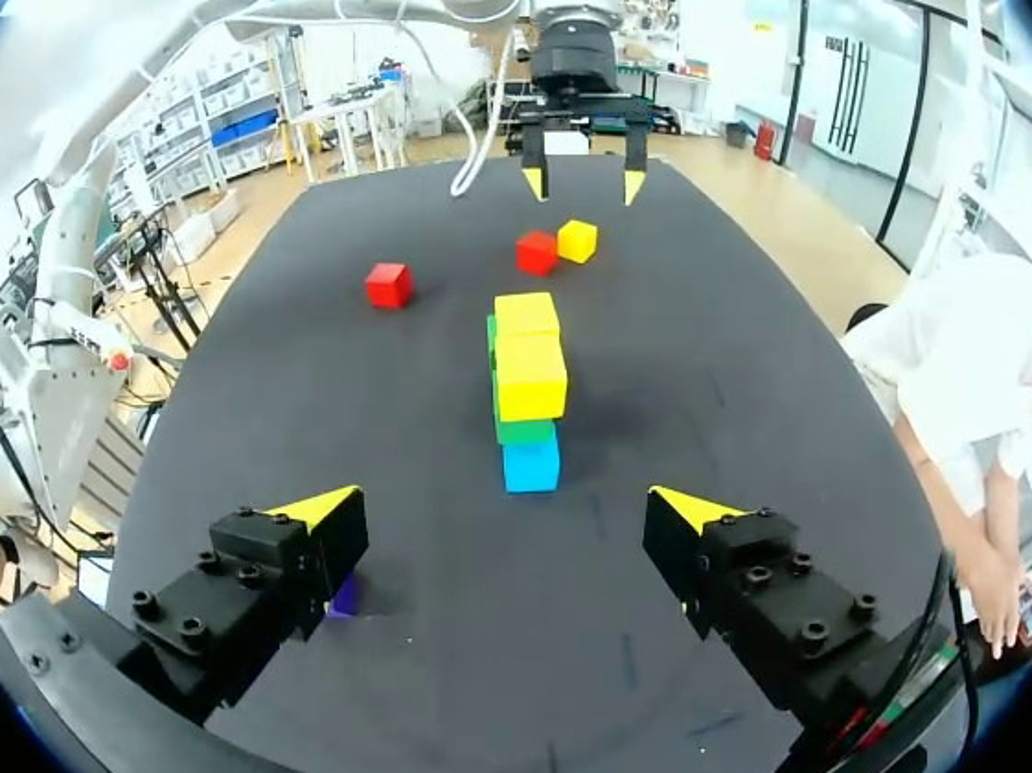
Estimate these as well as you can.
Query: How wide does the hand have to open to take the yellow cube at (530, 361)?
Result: Approx. 30mm
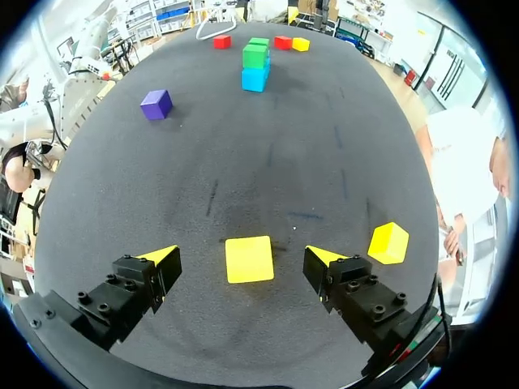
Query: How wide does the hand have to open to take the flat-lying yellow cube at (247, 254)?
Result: Approx. 29mm
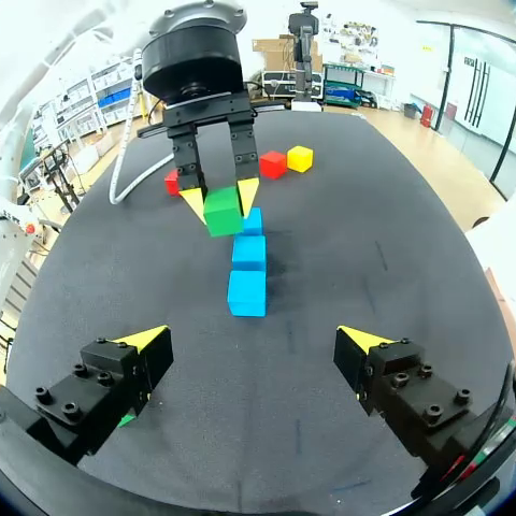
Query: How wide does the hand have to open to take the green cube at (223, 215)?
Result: Approx. 31mm
